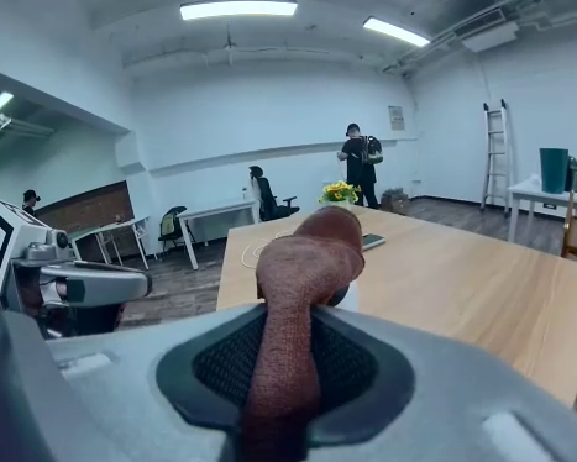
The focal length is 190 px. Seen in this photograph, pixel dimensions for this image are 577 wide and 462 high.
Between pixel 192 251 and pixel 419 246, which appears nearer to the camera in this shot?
pixel 419 246

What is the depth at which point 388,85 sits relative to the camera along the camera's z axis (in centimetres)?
304.0

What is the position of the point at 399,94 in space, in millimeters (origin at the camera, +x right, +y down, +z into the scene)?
(2503, -2981, 3145)

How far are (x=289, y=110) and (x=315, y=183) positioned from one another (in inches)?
52.94

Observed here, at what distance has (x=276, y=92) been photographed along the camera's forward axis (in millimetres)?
2604

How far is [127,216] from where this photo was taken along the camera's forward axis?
2.50 m

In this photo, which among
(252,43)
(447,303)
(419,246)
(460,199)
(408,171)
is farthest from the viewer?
(408,171)

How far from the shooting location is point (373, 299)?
34.1cm

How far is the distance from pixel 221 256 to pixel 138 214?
5.155 feet

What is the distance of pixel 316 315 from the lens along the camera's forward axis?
9.0cm

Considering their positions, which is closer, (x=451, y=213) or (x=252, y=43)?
(x=252, y=43)

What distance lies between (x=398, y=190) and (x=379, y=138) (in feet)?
3.75

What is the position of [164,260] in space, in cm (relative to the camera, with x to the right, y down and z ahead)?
(-195.9, 49.7, 267.4)

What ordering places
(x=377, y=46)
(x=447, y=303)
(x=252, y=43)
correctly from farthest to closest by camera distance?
(x=377, y=46)
(x=252, y=43)
(x=447, y=303)

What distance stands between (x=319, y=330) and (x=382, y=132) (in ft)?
13.84

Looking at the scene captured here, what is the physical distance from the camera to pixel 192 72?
218.3cm

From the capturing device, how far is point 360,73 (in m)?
2.84

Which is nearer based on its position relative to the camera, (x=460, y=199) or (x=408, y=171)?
(x=460, y=199)

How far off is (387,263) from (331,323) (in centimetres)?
43.6

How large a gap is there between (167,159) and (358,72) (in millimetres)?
3927

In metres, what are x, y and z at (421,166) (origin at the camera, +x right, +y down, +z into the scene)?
(3.098, -1.437, 3.612)

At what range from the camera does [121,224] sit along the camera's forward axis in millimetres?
2167

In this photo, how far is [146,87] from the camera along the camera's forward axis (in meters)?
2.05
